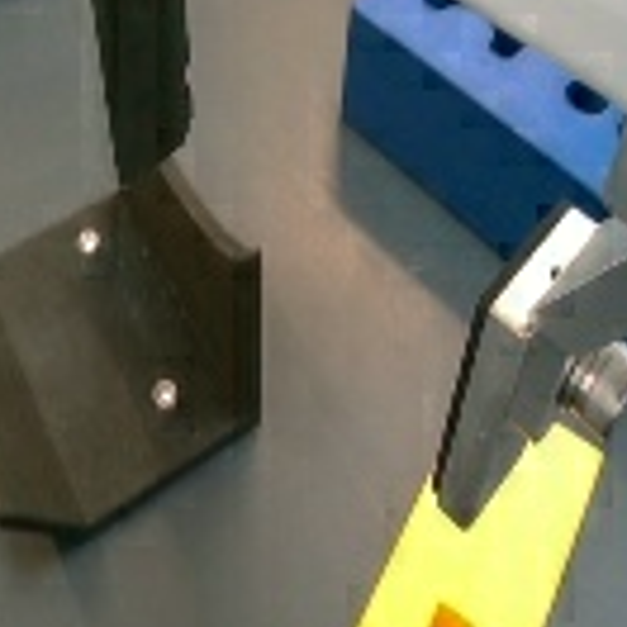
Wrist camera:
Query: Measure the straight-line distance from pixel column 325, row 605 to pixel column 505, row 220. Report lengths in centimetres. A rough figure will do. Spell it out.
Result: Sixteen centimetres.
Query: Could you work out the distance between pixel column 406, row 458 and pixel column 40, row 178? Report lengths in centimetres. A rough figure will do. Spell it out.
Result: Twenty-one centimetres.
Query: the depth at pixel column 83, row 501? Report lengths in centimetres. A rough figure will do. Spell it out.
Result: Twenty-seven centimetres.
Query: Could you check if pixel column 368, row 567 is closer to the camera than 46 centimetres?
Result: Yes.
Query: Distance of pixel column 325, row 605 from the lens? Report lengths in centimetres. A rough figure will do. Spell it out.
Result: Twenty-seven centimetres.
Query: What is the Euclidean distance between pixel column 406, row 396 and pixel column 368, row 567? Report lengths in centimetres. A rough figure will do. Spell it out.
Result: Six centimetres.
Query: Which of these is closer to the viewer: pixel column 40, row 178 or pixel column 406, row 458?
Result: Pixel column 406, row 458.
Query: Are the camera and pixel column 406, row 396 separated by more than 20 centimetres?
Result: Yes.
